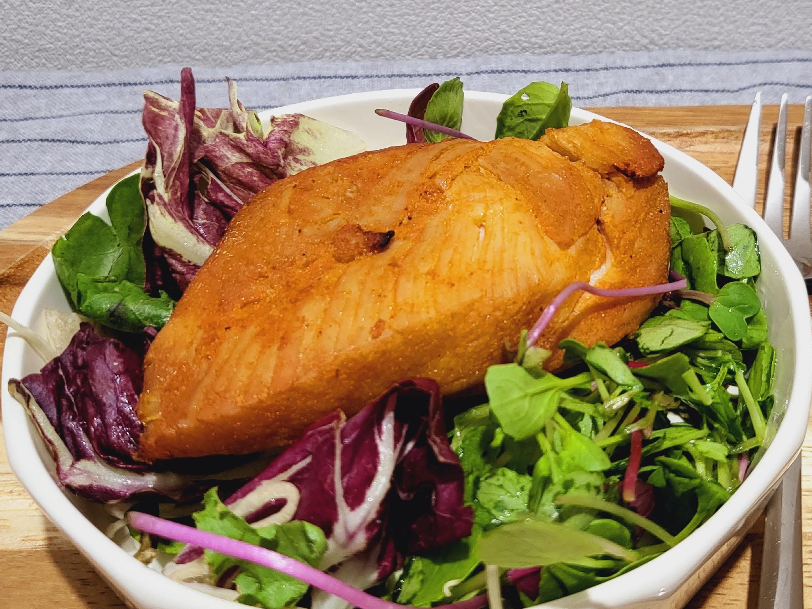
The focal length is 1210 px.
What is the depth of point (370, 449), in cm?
23.2
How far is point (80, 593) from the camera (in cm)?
26.8
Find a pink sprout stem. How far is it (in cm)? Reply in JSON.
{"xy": [301, 573], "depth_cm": 22.8}
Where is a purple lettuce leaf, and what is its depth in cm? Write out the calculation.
Position in the image: (371, 483)
Opposite edges: (236, 510), (460, 463)
Size in the image = √((460 - 236)² + (510 - 463)²) = 229 px
Actual size ≈ 4.4 cm
Distance = focal length × actual size / size in the image = 1210 × 4.4 / 229 = 23.2 cm
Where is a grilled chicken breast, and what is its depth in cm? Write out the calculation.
Position in the image: (400, 281)
Opposite edges: (147, 380), (662, 181)
Size in the image = √((662 - 147)² + (380 - 181)²) = 552 px
Actual size ≈ 11.3 cm
Distance = focal length × actual size / size in the image = 1210 × 11.3 / 552 = 24.8 cm
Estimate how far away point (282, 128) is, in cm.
32.0
